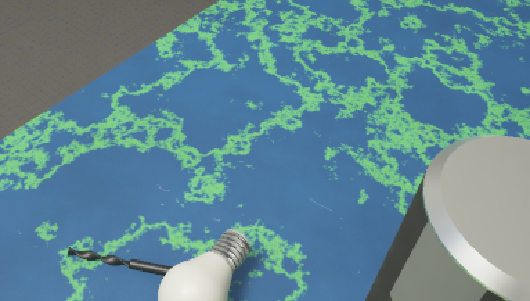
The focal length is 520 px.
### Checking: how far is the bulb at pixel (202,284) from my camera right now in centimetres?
23.3

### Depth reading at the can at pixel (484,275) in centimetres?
14.7

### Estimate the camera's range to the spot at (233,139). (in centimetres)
33.4

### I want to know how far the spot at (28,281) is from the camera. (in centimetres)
26.1

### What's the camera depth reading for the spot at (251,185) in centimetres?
31.1

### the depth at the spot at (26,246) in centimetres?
27.3

